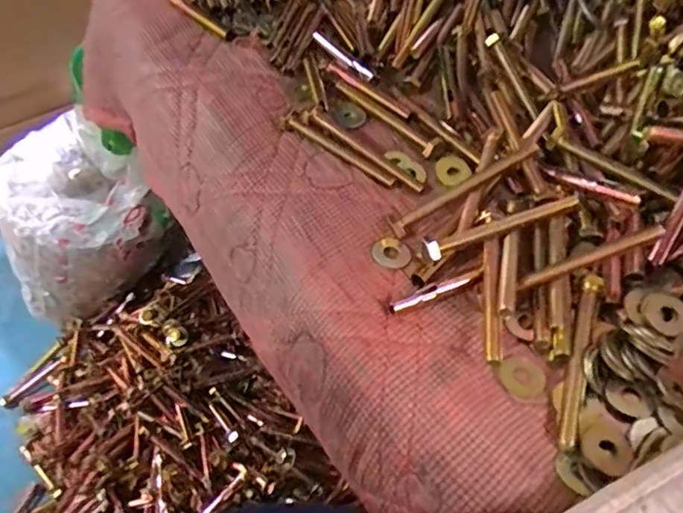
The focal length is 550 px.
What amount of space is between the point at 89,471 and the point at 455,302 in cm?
56.5

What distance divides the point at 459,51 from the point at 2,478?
784 mm

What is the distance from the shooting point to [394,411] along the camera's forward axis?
29.2 centimetres

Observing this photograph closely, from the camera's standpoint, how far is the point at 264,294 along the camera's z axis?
1.225 feet

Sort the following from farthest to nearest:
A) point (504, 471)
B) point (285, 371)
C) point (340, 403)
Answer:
point (285, 371)
point (340, 403)
point (504, 471)

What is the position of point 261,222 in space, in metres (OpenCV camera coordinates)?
(-0.055, -0.023, 0.383)

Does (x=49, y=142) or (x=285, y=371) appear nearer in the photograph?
(x=285, y=371)

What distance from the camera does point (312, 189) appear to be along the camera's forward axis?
0.38m

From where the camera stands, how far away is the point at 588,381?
0.29 meters

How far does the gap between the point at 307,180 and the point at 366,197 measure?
0.04 m

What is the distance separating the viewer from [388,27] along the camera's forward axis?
47.1 centimetres

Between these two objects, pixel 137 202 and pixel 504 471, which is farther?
pixel 137 202

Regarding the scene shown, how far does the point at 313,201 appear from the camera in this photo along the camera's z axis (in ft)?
1.24

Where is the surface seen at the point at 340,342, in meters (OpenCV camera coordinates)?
(-0.001, 0.050, 0.318)

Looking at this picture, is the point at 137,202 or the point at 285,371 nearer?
the point at 285,371

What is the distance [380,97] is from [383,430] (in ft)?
0.87

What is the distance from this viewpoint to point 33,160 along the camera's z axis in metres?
0.84

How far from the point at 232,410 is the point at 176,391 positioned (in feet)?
0.25

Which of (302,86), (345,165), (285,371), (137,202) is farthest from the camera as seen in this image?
(137,202)

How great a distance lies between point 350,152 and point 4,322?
2.622ft

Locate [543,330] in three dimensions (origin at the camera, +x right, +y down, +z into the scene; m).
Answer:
(0.113, 0.041, 0.308)

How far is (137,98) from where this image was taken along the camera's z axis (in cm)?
50.3

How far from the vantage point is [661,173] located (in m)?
0.35
